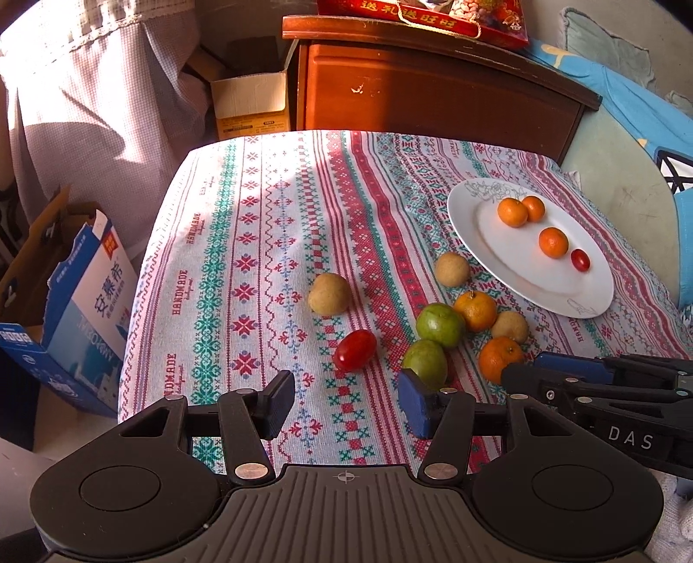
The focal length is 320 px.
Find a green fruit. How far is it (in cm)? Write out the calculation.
Pixel: (427, 362)
Edge pixels: (409, 346), (447, 377)
Span in the image = √((447 - 409)² + (377 - 346)²) = 49 px
Actual span ≈ 3.0 cm
Distance = focal length × actual span / span in the image = 320 × 3.0 / 49 = 19.6 cm
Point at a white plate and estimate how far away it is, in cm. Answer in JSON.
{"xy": [520, 277], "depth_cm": 25.7}
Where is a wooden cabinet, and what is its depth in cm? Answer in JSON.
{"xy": [433, 95], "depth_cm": 36.2}
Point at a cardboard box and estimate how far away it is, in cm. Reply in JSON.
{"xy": [251, 104], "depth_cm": 44.7}
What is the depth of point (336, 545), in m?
0.041
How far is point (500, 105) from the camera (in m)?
0.370
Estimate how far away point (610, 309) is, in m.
0.259
